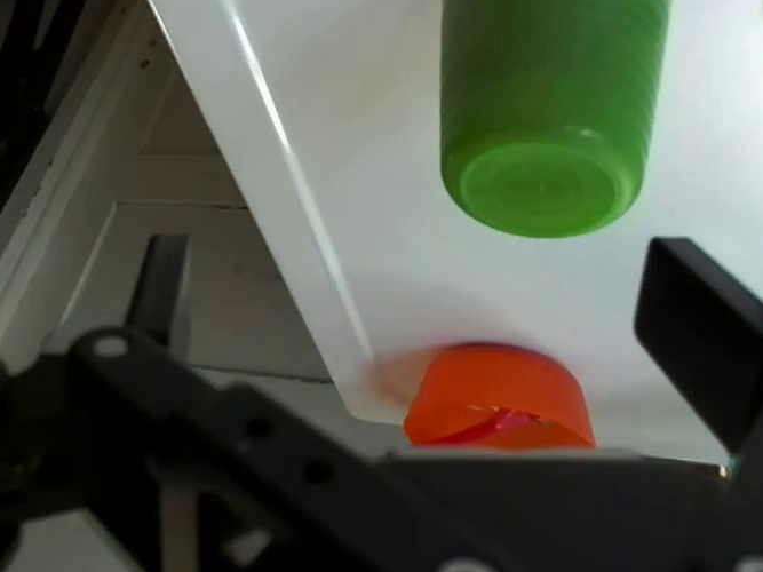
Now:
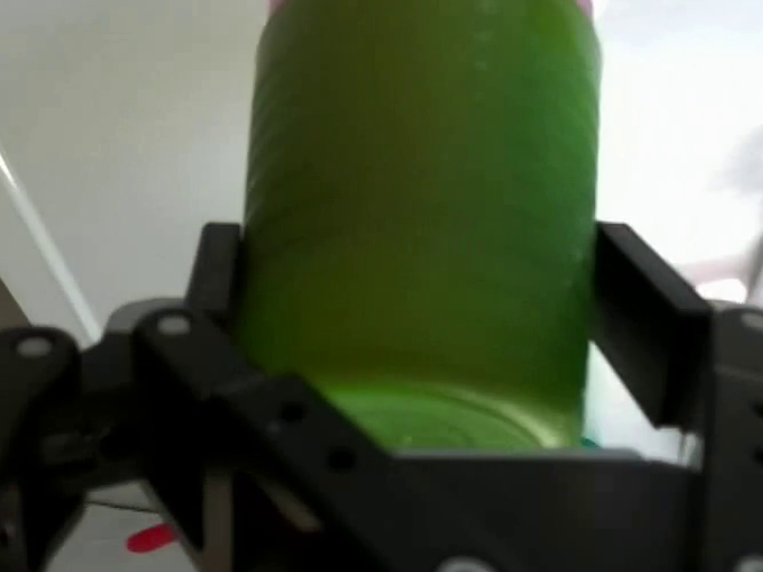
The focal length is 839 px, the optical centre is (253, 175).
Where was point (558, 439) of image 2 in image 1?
moved
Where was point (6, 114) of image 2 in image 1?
[282, 49]
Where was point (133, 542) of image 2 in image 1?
hidden
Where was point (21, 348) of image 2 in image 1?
on the gripper
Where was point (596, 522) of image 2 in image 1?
on the gripper
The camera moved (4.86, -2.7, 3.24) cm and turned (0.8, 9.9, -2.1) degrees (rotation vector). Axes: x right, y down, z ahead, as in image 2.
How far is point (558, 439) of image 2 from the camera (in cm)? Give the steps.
In image 1: it moved, so can't triangulate
Estimated depth ≈ 12.1 cm
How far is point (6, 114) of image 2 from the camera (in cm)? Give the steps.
In image 1: (282, 49)
Lens distortion: small
With the camera's turn undone = (282, 49) rotated by (-0.8, -9.9, 2.1) degrees = (141, 58)
Disparity in x = 141 − 6 = 135 px
Pixels from centre = 141 − 253 = -112 px
Depth = (focal length × move right − pixels from centre × move ahead) / disparity = (839 × 4.86 − (-112) × 3.24) / 135 = (4077.54 − (-362.88)) / 135 = 4440.42 / 135 = 32.9 cm
